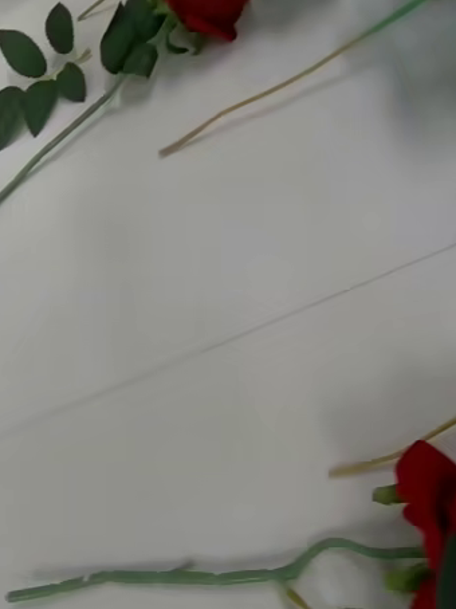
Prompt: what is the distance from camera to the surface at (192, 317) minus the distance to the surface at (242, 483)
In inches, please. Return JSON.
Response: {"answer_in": 1.8}

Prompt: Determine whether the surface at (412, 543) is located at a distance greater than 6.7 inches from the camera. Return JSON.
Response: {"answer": true}

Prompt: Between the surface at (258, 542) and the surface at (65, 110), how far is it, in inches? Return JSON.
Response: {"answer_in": 14.7}

